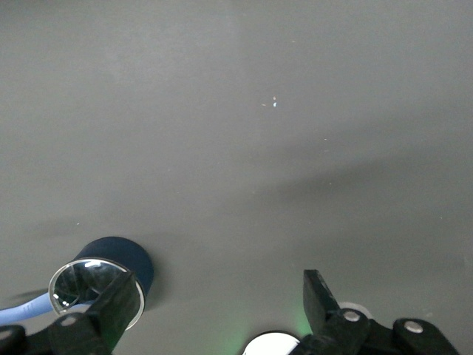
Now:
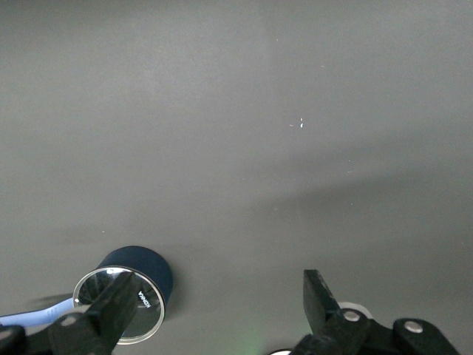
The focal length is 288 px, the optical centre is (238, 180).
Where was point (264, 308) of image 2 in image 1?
[248, 292]
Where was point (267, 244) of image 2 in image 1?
[247, 228]
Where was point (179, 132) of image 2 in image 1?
[149, 116]
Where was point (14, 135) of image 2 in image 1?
out of view
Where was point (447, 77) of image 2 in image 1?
[422, 48]
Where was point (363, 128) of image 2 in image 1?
[338, 105]
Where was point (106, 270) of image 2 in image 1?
[82, 262]
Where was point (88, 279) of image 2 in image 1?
[63, 272]
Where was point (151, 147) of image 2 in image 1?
[120, 134]
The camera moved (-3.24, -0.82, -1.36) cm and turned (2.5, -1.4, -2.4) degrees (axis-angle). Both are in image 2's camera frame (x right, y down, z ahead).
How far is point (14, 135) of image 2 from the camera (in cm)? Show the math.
Same point in image 1: out of view, so can't triangulate
Depth by eye ≈ 52.7 cm
